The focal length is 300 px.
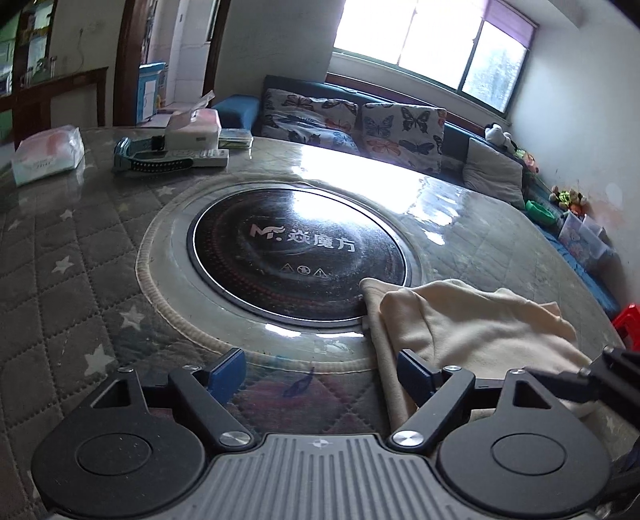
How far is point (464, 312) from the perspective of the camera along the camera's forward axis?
0.24m

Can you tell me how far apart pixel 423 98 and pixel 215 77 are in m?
1.87

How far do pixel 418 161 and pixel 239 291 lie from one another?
76.88 inches

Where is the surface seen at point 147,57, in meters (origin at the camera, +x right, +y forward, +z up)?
(-2.266, 2.521, 2.911)

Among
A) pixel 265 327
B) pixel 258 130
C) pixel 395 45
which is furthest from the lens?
pixel 395 45

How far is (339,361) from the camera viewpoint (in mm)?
205

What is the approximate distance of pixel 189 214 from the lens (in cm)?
29.9

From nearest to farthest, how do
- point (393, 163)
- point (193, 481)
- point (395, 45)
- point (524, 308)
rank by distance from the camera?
1. point (193, 481)
2. point (524, 308)
3. point (393, 163)
4. point (395, 45)

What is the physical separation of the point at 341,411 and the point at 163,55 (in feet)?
15.04

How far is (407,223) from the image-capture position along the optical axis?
39.9 cm

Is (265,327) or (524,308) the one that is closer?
(265,327)

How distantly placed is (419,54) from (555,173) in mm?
1696

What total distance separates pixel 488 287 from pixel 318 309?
22.3 centimetres

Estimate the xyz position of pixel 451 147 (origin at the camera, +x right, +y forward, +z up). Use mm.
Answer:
(989, 1944, 1017)

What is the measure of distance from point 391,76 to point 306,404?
2876mm

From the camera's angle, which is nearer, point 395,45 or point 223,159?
point 223,159

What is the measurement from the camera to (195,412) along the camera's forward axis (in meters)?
0.07

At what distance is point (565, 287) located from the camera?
409 millimetres

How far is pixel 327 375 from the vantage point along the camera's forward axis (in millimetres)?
194

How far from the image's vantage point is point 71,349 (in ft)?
0.48

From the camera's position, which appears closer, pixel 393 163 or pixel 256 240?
pixel 256 240

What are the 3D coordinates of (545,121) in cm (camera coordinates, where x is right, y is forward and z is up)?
(215.5, 193.7, 154.9)

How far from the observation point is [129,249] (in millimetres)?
233
